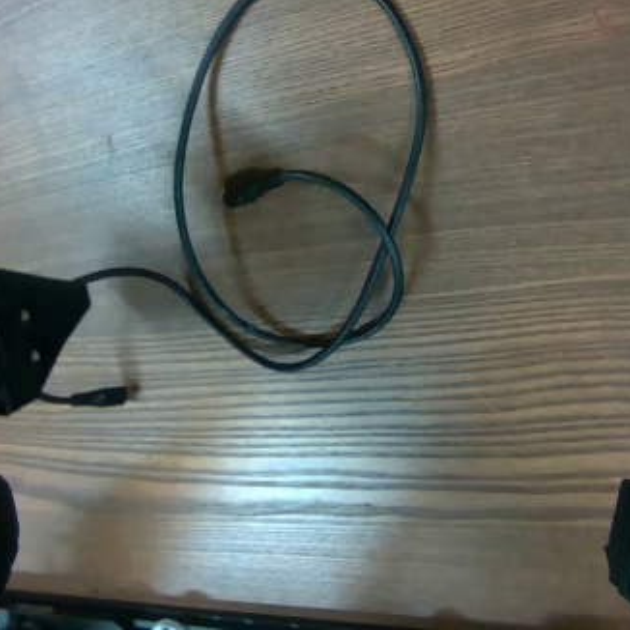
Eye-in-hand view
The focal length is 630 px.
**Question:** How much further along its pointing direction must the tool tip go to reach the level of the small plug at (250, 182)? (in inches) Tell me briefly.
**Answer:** The approach depth from the fingertips to the small plug at (250, 182) is about 12.0 inches.

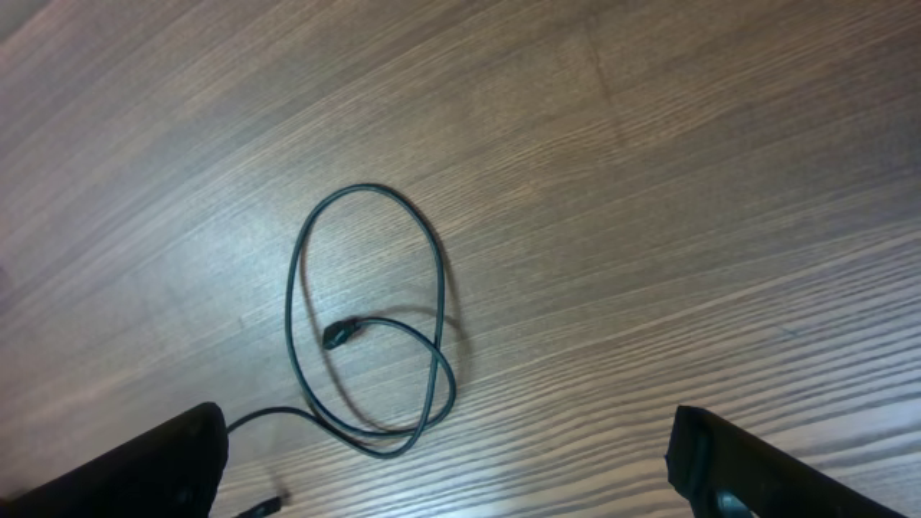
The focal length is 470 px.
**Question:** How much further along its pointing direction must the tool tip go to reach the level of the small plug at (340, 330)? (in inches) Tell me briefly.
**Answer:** The approach depth from the fingertips to the small plug at (340, 330) is about 10.9 inches.

